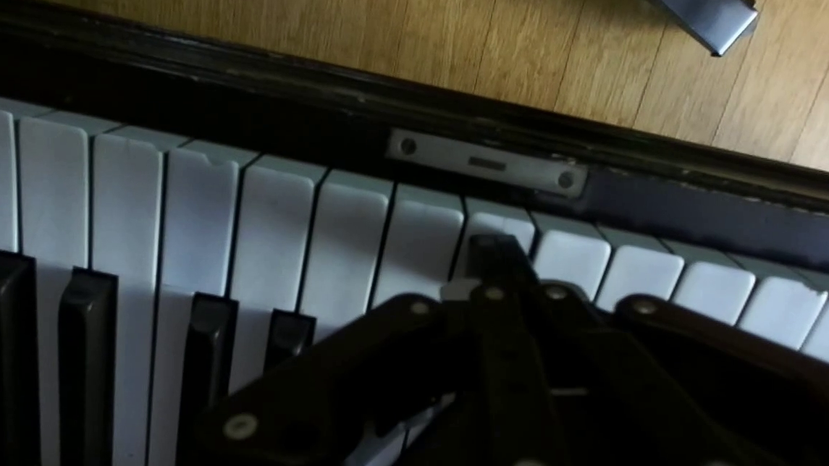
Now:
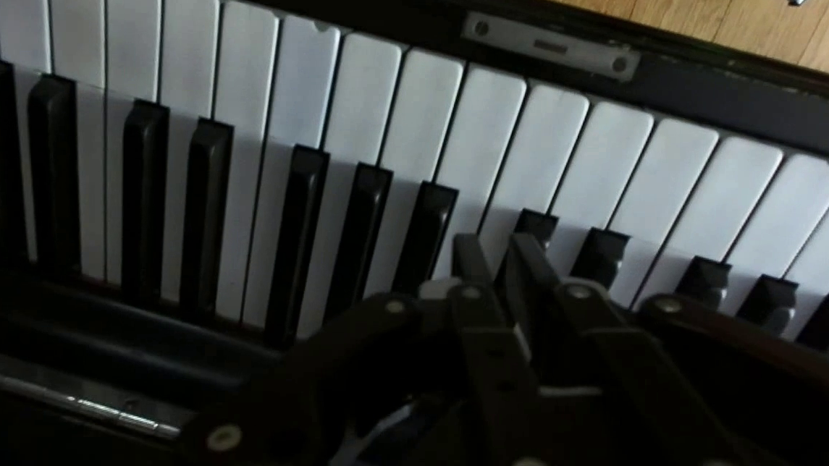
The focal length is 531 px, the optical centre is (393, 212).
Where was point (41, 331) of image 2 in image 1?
out of view
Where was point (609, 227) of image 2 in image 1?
hidden
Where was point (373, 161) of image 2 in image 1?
[291, 306]
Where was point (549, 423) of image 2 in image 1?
on the gripper
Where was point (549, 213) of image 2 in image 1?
hidden
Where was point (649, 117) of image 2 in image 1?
[606, 242]
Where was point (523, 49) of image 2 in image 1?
[456, 167]
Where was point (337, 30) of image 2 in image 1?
[234, 163]
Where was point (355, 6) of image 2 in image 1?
[258, 127]
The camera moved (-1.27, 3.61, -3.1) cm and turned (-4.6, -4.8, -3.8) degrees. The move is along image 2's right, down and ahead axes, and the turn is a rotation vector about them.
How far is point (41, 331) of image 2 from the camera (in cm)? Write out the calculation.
In image 1: out of view, so can't triangulate
Depth by eye ~ 23.7 cm
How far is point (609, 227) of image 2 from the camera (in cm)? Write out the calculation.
In image 1: hidden, so can't triangulate
Depth by eye ~ 21.0 cm
